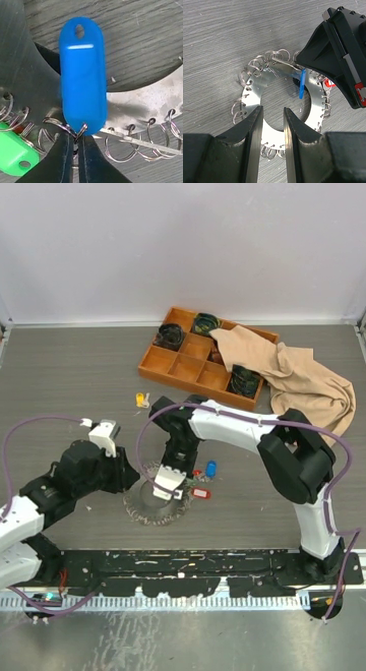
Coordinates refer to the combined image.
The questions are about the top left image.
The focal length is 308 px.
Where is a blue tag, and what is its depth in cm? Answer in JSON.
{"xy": [83, 78], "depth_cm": 12.4}
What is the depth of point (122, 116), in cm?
15.8
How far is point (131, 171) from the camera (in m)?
0.184
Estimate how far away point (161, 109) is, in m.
0.160
